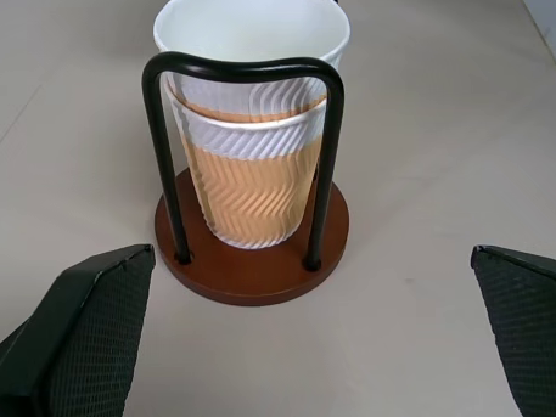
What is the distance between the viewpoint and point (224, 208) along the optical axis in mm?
218

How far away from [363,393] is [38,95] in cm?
29.2

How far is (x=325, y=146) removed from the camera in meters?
0.18

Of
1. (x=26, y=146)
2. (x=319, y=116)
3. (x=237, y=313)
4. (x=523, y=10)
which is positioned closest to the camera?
(x=319, y=116)

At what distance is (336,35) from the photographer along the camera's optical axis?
0.601 ft

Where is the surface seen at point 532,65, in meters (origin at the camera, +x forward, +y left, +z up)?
(0.374, -0.194, 0.110)

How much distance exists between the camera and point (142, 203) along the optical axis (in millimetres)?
273

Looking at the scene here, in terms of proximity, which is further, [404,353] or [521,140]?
[521,140]

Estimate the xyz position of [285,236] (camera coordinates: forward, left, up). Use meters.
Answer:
(0.243, -0.003, -0.014)

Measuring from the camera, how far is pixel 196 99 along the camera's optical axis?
0.17 m

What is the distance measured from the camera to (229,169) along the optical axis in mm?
194

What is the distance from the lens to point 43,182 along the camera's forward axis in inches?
11.12

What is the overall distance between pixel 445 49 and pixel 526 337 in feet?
1.13

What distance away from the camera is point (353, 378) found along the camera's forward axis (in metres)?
0.21

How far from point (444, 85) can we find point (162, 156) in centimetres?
24.6

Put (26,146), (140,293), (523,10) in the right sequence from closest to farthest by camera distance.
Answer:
(140,293), (26,146), (523,10)

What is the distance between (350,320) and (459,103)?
189 mm

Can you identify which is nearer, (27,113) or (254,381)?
(254,381)

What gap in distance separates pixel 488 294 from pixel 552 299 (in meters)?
0.02

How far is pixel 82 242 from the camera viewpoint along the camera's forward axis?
10.11 inches

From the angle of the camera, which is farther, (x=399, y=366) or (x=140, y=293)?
(x=399, y=366)

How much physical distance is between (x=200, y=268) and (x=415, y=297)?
4.28 inches

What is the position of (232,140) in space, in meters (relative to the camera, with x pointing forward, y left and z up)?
(0.180, 0.017, 0.025)
